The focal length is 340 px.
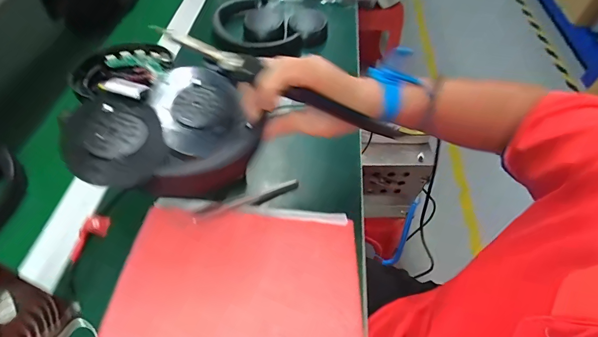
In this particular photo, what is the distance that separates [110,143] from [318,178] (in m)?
0.349

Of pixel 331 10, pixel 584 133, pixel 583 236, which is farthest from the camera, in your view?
pixel 331 10

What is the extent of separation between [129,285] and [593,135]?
1.352 ft

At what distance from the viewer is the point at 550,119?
301 millimetres

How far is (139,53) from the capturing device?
32.9cm

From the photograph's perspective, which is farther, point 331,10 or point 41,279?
point 331,10

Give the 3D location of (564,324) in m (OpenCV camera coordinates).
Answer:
(0.134, 0.078, 0.169)

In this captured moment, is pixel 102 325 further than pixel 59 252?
No

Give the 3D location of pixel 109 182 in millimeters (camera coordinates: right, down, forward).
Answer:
(-130, 9, 229)

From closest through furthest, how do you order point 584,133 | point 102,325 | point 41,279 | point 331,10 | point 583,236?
point 583,236
point 584,133
point 102,325
point 41,279
point 331,10

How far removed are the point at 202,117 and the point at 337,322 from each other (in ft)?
0.728

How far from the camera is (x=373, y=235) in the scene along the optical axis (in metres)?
0.823

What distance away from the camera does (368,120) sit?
0.292 m

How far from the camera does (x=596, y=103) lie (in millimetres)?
295

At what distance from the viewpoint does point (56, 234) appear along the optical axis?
34.5 cm

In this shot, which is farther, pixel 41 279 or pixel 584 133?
pixel 41 279

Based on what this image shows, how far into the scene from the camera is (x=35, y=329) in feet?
0.838

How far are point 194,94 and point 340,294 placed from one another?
0.760ft

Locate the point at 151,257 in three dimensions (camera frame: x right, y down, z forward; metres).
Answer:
(-0.146, 0.088, 0.331)

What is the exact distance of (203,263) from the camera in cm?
33.3

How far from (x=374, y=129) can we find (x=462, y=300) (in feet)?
0.522

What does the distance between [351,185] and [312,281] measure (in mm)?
246

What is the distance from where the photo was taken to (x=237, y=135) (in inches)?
11.18
